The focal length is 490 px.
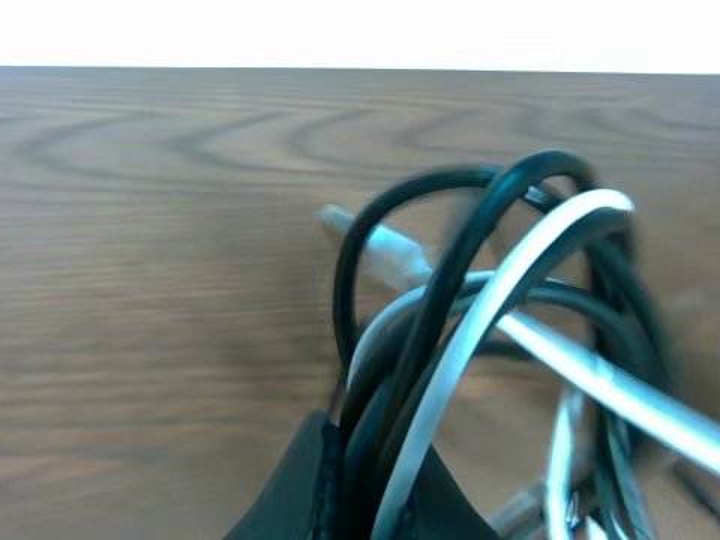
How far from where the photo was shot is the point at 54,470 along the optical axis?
10.55 inches

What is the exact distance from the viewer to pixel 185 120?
0.419 metres

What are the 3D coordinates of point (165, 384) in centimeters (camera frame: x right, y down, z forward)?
(-12.1, 7.1, 30.3)

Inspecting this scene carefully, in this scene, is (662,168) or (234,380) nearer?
(234,380)

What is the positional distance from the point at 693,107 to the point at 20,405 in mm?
729

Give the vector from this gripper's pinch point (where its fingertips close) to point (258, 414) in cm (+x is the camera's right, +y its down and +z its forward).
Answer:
(-6.3, 5.7, 20.9)

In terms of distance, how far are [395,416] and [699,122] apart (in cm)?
66.0

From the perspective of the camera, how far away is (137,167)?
385 millimetres

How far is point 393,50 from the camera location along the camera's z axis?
492 millimetres

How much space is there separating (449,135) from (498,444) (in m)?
0.289

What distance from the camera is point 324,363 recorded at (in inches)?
12.95

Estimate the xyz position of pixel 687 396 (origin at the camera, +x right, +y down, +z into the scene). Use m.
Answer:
(0.252, 0.097, 0.369)

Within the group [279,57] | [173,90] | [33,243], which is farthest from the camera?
[279,57]

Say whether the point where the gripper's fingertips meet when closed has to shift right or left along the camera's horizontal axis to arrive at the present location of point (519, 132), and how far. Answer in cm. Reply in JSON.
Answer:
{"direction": "right", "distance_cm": 16.3}

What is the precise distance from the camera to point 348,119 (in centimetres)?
45.8

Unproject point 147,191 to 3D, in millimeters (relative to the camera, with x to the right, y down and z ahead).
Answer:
(-163, -61, 375)

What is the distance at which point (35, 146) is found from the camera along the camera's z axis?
1.236 ft

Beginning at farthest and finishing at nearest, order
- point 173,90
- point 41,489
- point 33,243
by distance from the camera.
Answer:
point 173,90, point 33,243, point 41,489

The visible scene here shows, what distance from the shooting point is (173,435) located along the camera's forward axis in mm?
289

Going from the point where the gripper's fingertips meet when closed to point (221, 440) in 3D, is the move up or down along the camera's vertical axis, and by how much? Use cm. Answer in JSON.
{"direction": "down", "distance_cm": 6.8}

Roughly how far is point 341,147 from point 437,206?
101 mm

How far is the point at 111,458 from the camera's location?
27.6 cm

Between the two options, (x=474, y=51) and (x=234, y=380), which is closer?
(x=234, y=380)

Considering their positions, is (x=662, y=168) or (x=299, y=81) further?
(x=662, y=168)

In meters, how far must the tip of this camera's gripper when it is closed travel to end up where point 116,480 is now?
0.237

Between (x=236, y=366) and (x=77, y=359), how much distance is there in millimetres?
96

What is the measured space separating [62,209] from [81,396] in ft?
0.474
